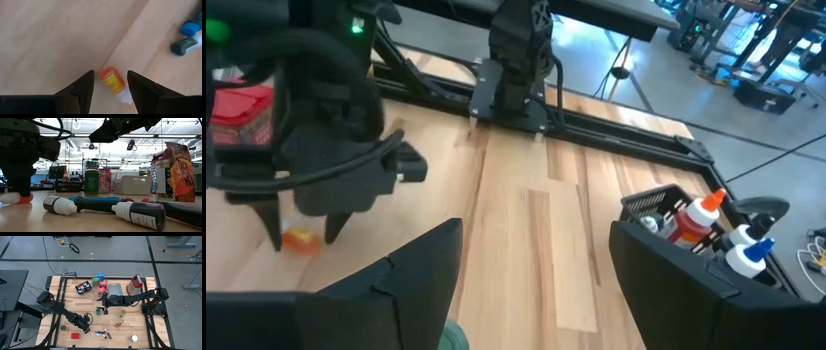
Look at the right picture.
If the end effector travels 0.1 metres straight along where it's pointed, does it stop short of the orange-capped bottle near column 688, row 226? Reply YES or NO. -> YES.
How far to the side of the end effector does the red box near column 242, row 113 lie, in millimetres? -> Roughly 251 millimetres to the left for the red box near column 242, row 113.
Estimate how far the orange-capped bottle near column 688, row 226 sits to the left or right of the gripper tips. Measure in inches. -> 6.6 inches to the right to line up with the orange-capped bottle near column 688, row 226.
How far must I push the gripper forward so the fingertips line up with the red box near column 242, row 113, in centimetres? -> Approximately 18.1 centimetres.
